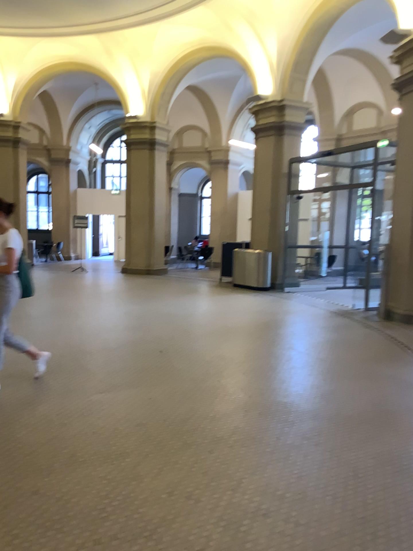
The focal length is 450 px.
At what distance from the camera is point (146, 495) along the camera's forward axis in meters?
2.61

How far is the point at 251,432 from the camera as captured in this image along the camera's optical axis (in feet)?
11.2

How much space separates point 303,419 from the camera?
12.1ft

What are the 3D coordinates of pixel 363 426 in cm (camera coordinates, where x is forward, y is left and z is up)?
(363, -126, -125)

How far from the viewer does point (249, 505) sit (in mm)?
2535

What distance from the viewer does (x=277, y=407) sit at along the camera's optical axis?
3.94 meters

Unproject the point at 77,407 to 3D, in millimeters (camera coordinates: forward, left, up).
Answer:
(3807, 1075, -1150)

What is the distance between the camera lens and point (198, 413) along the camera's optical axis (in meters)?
3.75

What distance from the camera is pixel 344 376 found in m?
4.77

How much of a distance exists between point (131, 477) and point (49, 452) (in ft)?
2.17

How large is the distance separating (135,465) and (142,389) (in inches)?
51.7

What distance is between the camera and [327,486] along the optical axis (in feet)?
9.05

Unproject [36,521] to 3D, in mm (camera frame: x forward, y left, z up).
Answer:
(2357, 877, -1304)

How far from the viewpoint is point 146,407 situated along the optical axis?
12.6 ft
